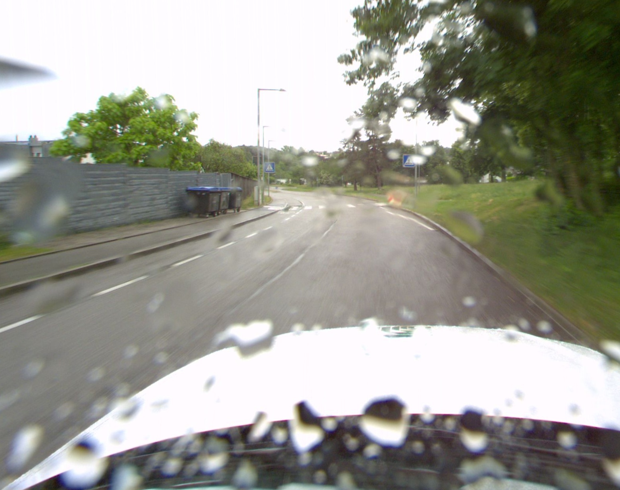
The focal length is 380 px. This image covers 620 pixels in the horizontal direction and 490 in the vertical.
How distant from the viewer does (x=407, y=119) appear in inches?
452

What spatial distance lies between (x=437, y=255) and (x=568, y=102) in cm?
416

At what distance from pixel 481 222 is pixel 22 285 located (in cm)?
1125

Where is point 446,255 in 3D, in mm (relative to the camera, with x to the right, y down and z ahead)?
(2806, 247, 7585)

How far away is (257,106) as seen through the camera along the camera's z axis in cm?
2709

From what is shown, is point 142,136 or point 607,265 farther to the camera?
point 142,136

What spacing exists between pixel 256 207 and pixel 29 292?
19.2 metres

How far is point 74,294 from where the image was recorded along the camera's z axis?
6791 millimetres

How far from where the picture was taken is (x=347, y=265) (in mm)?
7426

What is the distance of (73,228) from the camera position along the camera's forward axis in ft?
41.7

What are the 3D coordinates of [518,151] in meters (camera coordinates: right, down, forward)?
(20.10, -8.61, 33.05)

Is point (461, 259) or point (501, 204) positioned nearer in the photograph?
point (461, 259)

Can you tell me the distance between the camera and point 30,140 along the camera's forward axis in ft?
149

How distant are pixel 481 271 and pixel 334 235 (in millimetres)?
5810

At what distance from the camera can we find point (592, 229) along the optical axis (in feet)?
21.5

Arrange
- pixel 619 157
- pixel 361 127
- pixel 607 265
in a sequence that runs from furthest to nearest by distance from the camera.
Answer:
pixel 361 127
pixel 619 157
pixel 607 265

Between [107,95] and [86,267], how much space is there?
656 inches

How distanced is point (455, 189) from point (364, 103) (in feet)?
75.2

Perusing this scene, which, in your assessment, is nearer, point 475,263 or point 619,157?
point 475,263

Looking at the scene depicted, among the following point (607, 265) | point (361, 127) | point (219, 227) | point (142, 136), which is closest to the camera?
point (607, 265)

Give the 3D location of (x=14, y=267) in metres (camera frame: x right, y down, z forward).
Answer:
(-5.15, 0.29, 8.47)

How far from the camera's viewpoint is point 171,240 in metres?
11.7

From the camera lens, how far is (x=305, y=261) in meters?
7.96
